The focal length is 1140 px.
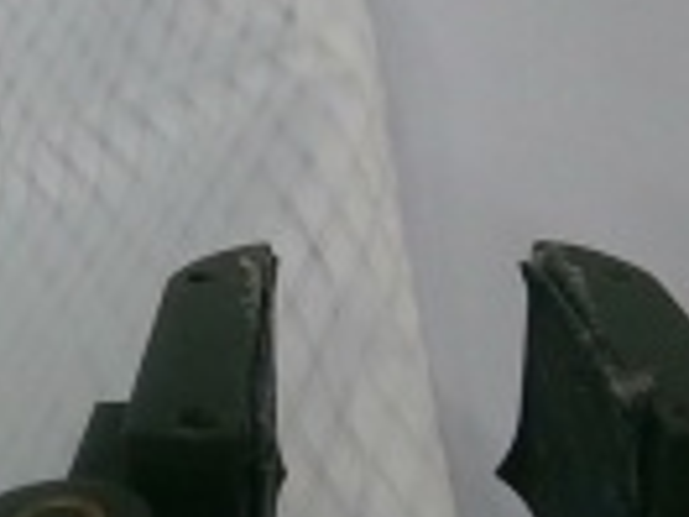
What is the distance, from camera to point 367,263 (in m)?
0.148

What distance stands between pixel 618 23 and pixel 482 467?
0.072 m

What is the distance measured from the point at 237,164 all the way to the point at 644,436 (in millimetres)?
95

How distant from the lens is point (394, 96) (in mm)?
168

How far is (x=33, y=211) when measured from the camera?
16.7 centimetres

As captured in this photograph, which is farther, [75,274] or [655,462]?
[75,274]

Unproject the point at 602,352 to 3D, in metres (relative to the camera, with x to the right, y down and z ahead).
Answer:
(0.019, 0.007, 0.084)

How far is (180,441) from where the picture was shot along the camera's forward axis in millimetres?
75

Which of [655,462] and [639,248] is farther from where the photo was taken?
[639,248]

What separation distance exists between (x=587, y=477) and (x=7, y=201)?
0.111m

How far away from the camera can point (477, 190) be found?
0.522 ft

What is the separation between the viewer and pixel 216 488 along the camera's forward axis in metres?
0.075

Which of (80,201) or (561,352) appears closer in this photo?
(561,352)

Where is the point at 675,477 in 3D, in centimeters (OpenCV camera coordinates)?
(2.2, 1.4, 7.4)

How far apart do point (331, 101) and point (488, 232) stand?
0.029 metres

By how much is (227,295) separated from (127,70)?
0.089 m

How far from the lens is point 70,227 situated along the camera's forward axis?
0.165m

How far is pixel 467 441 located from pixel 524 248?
3.1 cm

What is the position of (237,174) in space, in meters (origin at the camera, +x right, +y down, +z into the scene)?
(-0.015, -0.012, 0.160)

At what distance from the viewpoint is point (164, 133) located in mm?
167

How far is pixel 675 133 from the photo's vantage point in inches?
6.20
